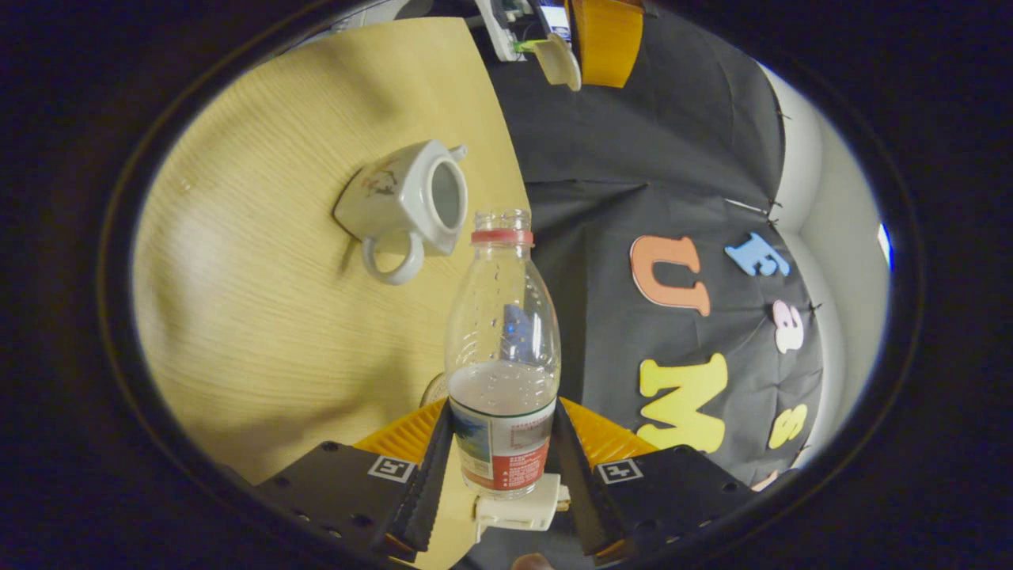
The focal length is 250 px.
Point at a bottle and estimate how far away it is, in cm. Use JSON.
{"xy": [501, 345], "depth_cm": 10.2}
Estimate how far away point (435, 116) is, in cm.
25.3
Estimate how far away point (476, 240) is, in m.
0.11
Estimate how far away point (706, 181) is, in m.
0.76
